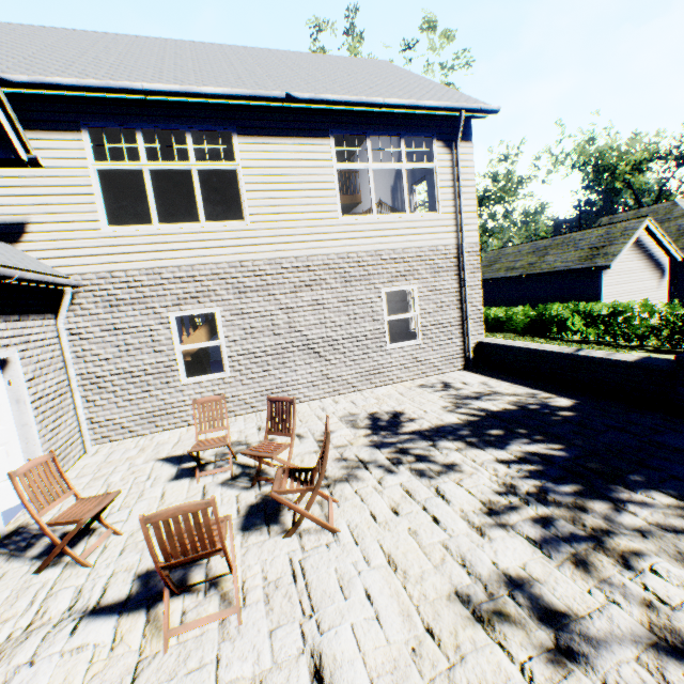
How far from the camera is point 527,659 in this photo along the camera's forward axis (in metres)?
2.27

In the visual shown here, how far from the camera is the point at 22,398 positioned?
5.18 m

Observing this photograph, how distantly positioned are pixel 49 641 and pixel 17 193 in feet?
24.0

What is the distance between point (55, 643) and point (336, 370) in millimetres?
6508

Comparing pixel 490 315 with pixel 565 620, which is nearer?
pixel 565 620

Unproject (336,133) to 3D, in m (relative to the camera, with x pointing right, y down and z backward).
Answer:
(-0.14, -4.94, -8.09)

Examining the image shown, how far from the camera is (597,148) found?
42.8 metres

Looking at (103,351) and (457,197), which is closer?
(103,351)

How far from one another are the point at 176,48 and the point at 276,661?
14.2m

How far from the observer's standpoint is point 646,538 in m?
3.14

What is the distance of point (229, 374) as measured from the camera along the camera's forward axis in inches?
309

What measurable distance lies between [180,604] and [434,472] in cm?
318

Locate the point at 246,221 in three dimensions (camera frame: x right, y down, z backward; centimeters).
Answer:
(-216, -271, -771)

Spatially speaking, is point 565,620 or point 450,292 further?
point 450,292

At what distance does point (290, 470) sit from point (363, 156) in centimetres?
1501

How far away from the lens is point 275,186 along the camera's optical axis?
7789mm

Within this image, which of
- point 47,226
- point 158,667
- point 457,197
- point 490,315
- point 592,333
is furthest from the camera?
point 490,315

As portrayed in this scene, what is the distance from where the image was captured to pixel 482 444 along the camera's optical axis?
5293mm

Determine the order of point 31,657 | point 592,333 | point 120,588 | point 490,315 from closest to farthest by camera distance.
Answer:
point 31,657 → point 120,588 → point 592,333 → point 490,315

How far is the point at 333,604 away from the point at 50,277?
6.34 m

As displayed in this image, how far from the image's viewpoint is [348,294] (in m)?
8.57

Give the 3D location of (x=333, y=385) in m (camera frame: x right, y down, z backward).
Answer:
(-0.20, 1.10, -8.68)

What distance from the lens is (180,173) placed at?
34.3ft
